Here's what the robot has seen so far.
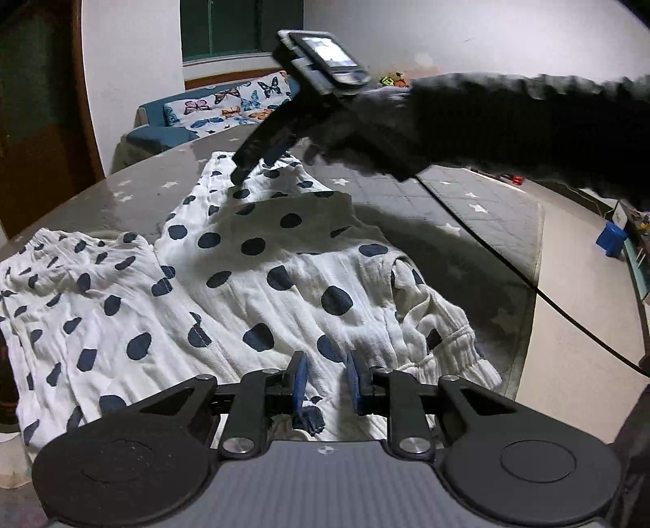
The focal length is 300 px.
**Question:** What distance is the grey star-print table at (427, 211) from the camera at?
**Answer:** Approximately 321 millimetres

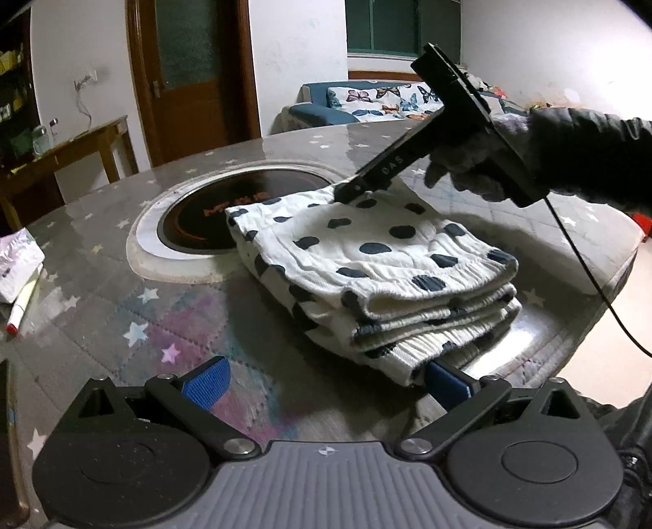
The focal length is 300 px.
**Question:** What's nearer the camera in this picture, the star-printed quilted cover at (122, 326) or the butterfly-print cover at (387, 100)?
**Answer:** The star-printed quilted cover

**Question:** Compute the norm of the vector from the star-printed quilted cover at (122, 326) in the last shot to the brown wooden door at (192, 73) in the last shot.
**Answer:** Approximately 2451 millimetres

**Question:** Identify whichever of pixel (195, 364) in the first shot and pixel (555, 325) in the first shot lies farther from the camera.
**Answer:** Pixel (555, 325) in the first shot

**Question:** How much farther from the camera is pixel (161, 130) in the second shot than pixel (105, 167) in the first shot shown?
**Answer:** 302 millimetres

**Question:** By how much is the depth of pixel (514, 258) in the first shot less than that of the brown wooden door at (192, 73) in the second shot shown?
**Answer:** 1490 millimetres

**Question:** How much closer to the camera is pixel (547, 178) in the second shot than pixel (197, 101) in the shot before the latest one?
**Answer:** 1489 millimetres

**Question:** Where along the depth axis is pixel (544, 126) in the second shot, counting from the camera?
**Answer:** Approximately 205 millimetres

